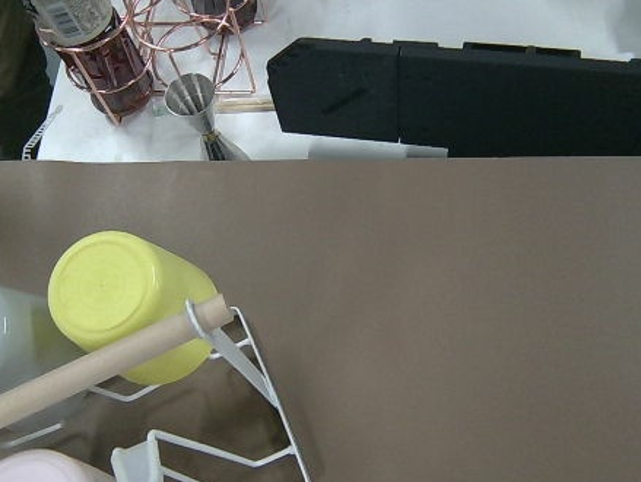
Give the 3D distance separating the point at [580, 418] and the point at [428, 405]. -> 0.094 m
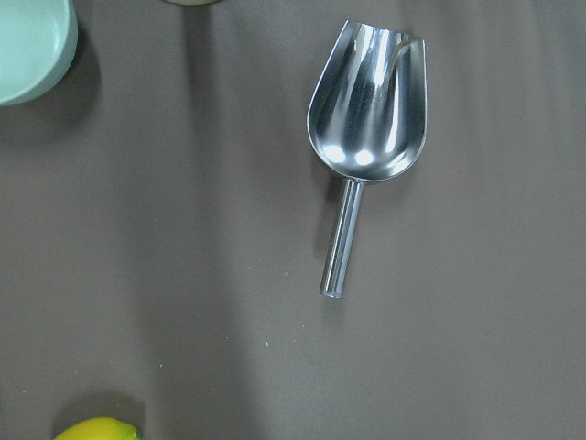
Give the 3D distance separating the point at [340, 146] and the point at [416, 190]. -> 0.084 m
